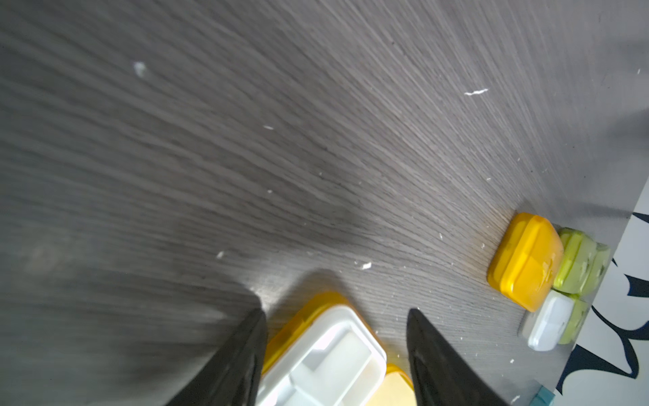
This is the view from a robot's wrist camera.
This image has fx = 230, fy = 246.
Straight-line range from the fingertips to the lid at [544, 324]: 31.5 centimeters.
